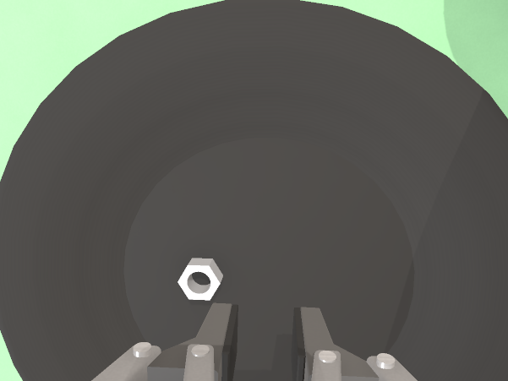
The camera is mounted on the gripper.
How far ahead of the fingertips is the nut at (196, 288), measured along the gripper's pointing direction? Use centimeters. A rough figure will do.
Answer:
~4cm
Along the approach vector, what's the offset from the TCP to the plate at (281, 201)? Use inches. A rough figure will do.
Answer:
~2in
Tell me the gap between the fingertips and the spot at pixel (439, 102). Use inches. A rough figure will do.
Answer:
~4in
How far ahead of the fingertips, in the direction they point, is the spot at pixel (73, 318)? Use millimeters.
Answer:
~40mm
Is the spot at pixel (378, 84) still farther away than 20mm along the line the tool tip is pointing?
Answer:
yes
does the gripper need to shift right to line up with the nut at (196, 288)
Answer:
no
